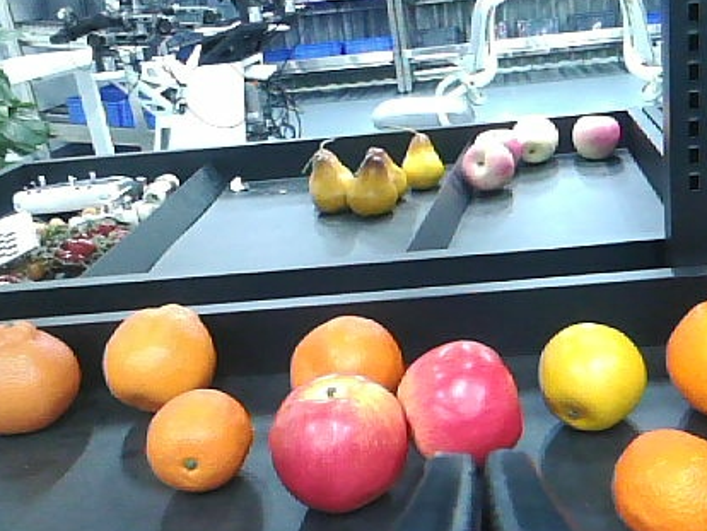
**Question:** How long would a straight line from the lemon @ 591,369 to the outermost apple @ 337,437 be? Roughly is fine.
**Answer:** My estimate is 8 inches.

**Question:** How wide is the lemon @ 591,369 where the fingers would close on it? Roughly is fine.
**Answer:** About 3 inches, judging by the image.

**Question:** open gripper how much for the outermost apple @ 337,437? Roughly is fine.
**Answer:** It measures about 4 inches.

